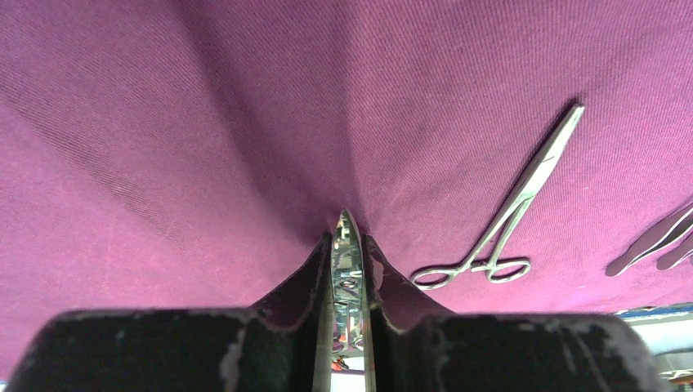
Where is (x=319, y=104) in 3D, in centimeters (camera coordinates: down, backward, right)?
(-2.3, -8.7, -0.8)

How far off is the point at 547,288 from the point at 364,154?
0.200m

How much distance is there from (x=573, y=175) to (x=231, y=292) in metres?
0.169

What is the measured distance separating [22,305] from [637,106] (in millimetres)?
275

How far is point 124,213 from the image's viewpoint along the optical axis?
119 mm

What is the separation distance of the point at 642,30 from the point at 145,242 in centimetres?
16.5

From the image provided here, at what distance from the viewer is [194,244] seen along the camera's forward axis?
0.464 ft

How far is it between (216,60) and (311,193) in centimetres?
5.4

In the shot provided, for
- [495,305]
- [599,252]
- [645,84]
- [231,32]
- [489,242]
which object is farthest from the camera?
[495,305]

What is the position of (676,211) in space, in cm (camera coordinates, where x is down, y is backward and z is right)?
(0.6, -15.6, 14.5)

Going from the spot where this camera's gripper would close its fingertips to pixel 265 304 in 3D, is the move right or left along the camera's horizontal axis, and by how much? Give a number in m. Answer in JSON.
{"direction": "left", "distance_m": 0.017}

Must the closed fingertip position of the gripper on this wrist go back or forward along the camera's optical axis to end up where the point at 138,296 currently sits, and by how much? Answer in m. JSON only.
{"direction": "forward", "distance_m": 0.033}

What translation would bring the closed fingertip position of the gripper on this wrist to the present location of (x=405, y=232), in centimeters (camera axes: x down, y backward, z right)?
(-0.4, 0.0, 2.5)

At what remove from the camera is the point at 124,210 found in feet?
0.383

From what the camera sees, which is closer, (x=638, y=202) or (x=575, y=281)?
(x=638, y=202)

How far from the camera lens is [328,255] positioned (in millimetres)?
118

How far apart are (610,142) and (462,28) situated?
71mm

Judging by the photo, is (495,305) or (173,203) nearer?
(173,203)

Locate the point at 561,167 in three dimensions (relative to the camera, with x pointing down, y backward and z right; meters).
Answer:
(-0.010, -0.120, 0.072)

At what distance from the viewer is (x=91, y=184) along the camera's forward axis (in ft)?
0.340

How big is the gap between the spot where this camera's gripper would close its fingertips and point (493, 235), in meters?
0.066

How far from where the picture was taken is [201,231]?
0.438ft

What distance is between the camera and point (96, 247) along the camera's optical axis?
0.136 meters

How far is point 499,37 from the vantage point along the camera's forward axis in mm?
75

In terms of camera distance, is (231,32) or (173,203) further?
(173,203)

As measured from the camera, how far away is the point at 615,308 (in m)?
0.296

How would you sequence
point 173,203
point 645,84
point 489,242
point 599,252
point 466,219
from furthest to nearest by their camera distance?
point 599,252
point 489,242
point 466,219
point 173,203
point 645,84
